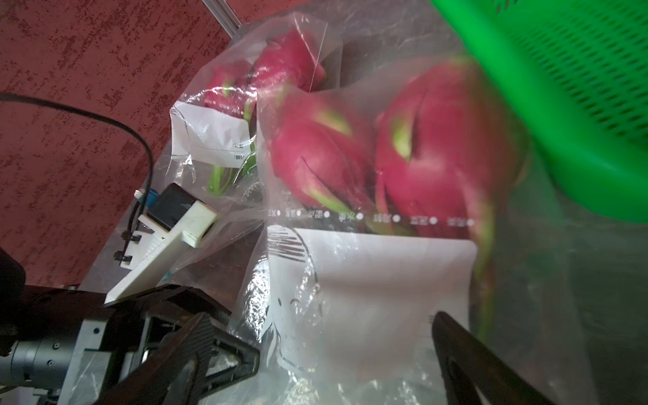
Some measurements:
**Question:** How far must I translate sideways so my jaws align with the green basket at pixel 561,54, in cm? Leave out the unit. Count left as positive.
**Answer:** -20.3

**Question:** How far is it, along the gripper's heading, from the fingertips to the green basket at pixel 561,54, in cm? Leave out the unit.
**Answer:** 16.2

**Question:** how do i move the hand so it points straight at the dragon fruit at pixel 226,93, left/right and up/down
(in cm) Leave out the unit. Count left and down as positive.
**Answer:** (11.5, -7.1)

**Question:** How far ahead along the tool axis is the dragon fruit at pixel 226,93 from the TCP, in cm? Leave out the unit.
**Answer:** 23.3

